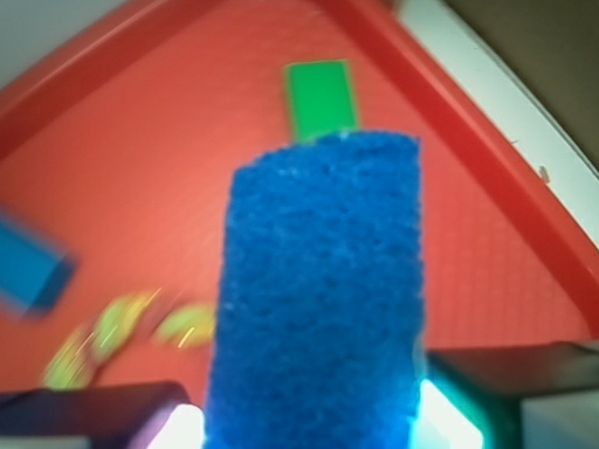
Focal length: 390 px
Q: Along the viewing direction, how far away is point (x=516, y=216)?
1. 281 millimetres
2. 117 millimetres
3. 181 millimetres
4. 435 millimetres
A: 3.
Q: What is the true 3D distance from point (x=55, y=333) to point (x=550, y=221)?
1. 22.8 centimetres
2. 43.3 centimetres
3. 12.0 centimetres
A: 1.
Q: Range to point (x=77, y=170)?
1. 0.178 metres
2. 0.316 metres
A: 1.
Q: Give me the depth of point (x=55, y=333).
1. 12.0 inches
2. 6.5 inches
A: 2.
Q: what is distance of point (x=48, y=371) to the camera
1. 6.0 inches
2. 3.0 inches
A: 1.
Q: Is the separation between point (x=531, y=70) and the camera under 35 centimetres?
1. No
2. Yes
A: 2.
